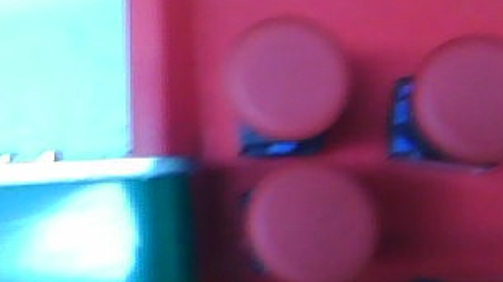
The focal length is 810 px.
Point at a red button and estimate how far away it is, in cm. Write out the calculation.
Location: (309, 218)
Endpoints: (246, 226), (378, 226)
Size in pixels = 378 - 246 = 132 px
True size ≈ 3.8 cm
Depth = focal length × true size / size in pixels = 810 × 3.8 / 132 = 23.3 cm
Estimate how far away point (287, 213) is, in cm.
23.3
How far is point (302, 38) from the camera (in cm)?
24.0
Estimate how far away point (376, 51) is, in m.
0.315
